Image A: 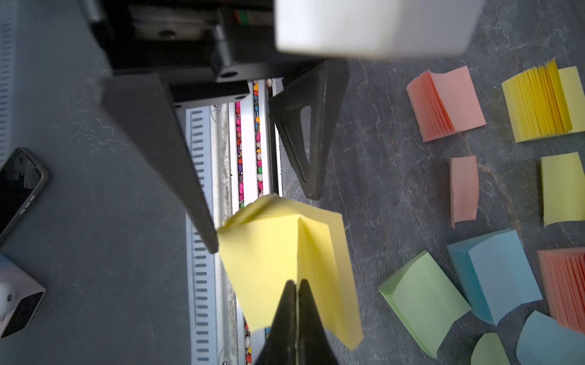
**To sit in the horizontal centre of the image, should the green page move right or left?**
left

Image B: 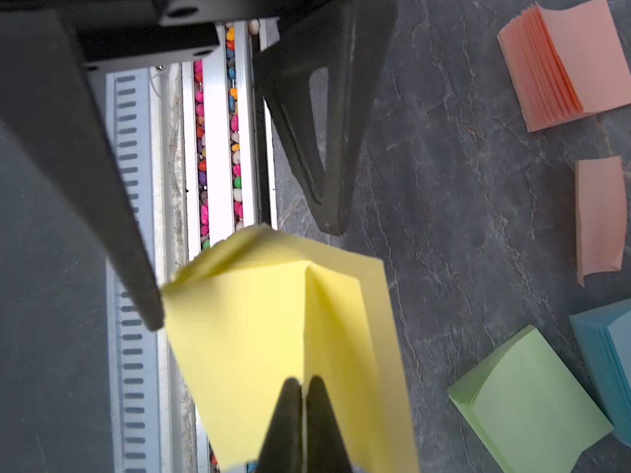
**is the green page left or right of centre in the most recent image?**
right

